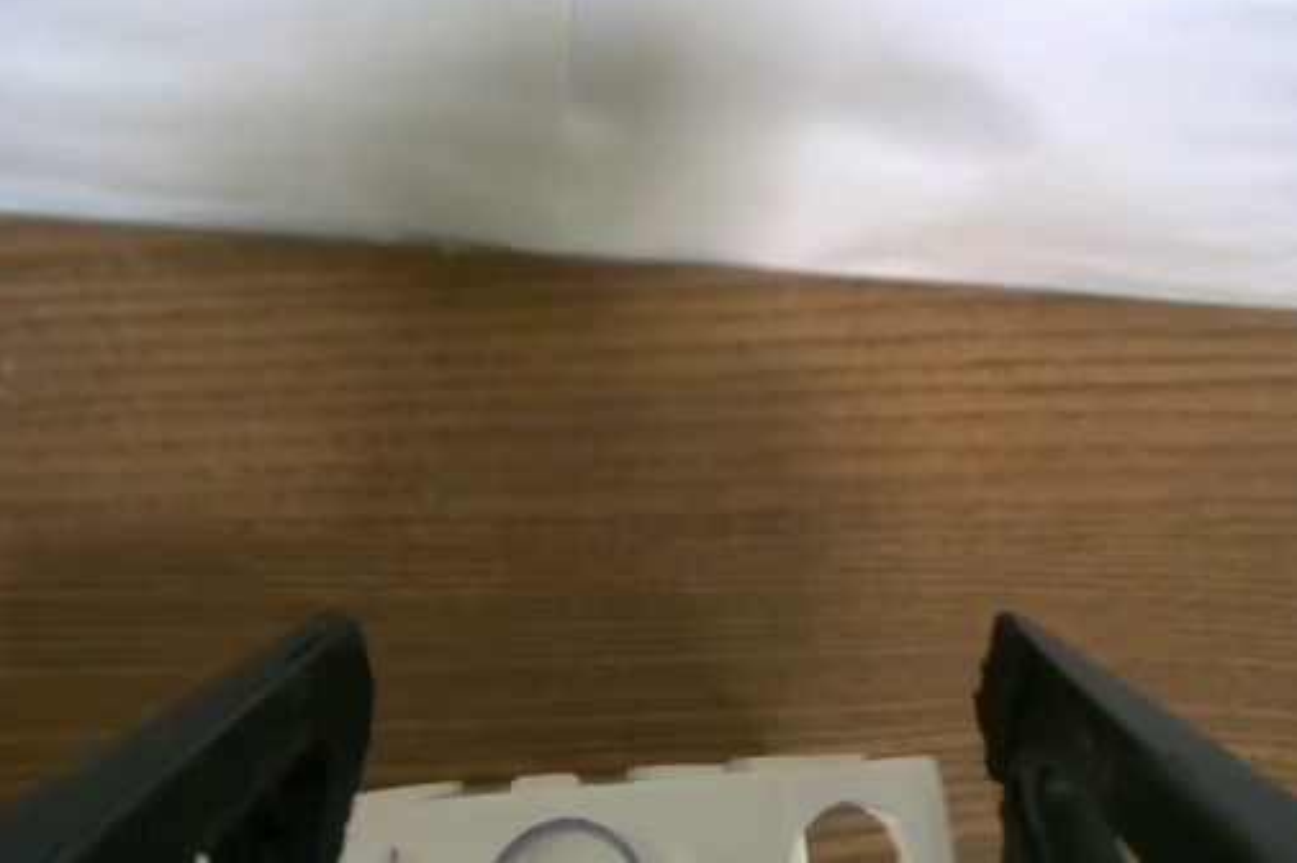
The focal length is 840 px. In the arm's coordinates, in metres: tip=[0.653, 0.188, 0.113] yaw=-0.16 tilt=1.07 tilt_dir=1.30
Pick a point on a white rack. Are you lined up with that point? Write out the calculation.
White rack: pixel (653, 807)
Spot straight below the gripper: (616, 739)
Offset right in the image ≈ 0.001 m
Offset up in the image ≈ -0.016 m
Image right, in the arm's axes = (cos(yaw), sin(yaw)) = (cos(-0.16), sin(-0.16)) = (0.987, -0.159)
Image up, in the arm's axes = (-sin(yaw), cos(yaw)) = (0.159, 0.987)
Move = offset right × image right + offset up × image up = 0.001 × (0.987, -0.159) + (-0.016) × (0.159, 0.987) = (-0.002, -0.016) m
Target = tip + move = (0.653, 0.188) + (-0.002, -0.016) = (0.651, 0.172) m
Length of the move = √((-0.002)² + (-0.016)²) = 0.016 m
Lined up (within 0.02 m)? 0.016 < 0.02, so yes
